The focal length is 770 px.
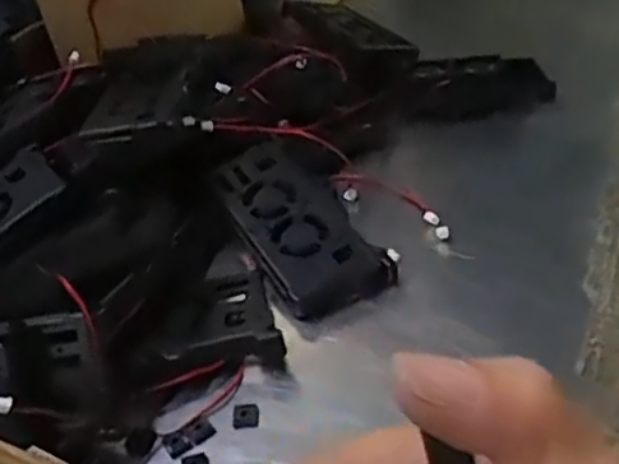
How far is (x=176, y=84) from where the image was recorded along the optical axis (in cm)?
54.2

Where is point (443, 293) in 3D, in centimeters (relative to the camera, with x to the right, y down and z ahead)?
(8.0, 3.7, 45.8)

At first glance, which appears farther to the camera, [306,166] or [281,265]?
[306,166]

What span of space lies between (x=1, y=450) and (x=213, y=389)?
12.4cm

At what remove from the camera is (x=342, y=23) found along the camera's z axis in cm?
72.3

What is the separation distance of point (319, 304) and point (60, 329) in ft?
0.489

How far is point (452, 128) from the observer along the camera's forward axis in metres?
0.605

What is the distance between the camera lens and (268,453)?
39.5 cm

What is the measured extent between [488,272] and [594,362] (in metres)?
0.089

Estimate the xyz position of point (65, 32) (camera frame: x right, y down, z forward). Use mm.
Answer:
(-222, -182, 698)

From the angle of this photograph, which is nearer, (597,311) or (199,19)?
(597,311)

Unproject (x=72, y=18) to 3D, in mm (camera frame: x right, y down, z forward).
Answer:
(-209, -189, 678)

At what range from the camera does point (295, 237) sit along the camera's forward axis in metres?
0.495

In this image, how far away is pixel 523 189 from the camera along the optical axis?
52.6cm

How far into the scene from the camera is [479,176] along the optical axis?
0.541 m

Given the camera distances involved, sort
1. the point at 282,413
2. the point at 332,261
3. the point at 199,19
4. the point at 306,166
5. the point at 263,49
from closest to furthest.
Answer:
the point at 282,413 < the point at 332,261 < the point at 306,166 < the point at 263,49 < the point at 199,19

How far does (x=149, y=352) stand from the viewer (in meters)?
0.420

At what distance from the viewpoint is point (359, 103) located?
60.6 centimetres

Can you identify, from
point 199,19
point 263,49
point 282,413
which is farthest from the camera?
point 199,19

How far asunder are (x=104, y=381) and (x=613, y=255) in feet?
0.997

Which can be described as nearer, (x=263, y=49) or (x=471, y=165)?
(x=471, y=165)

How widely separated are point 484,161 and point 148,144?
0.238 meters

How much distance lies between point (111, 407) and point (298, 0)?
49.5 centimetres
